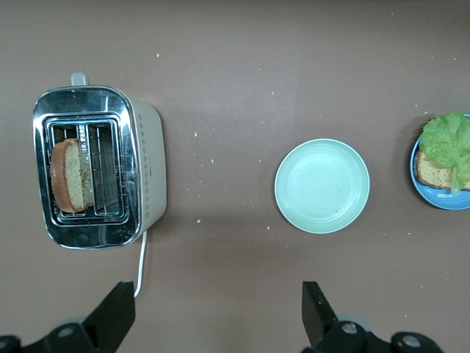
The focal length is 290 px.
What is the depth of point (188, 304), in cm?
63.7
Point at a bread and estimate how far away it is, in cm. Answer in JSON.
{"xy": [70, 179], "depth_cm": 38.9}
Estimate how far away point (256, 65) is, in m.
0.582
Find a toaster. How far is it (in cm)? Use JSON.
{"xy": [116, 126], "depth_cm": 41.4}
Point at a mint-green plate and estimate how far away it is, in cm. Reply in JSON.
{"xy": [322, 183], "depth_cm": 60.1}
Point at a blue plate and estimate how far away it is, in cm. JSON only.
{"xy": [439, 198], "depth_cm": 59.8}
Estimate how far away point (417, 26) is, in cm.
57.5
